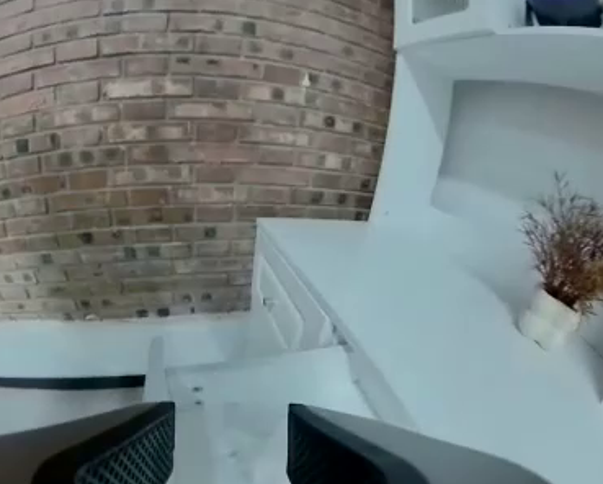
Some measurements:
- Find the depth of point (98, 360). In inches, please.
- 26.7 in, roughly.
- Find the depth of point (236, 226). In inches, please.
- 30.2 in, roughly.
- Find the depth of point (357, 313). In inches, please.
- 12.8 in, roughly.
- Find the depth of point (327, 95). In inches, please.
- 28.9 in, roughly.
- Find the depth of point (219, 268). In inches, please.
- 31.4 in, roughly.
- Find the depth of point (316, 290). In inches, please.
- 14.5 in, roughly.
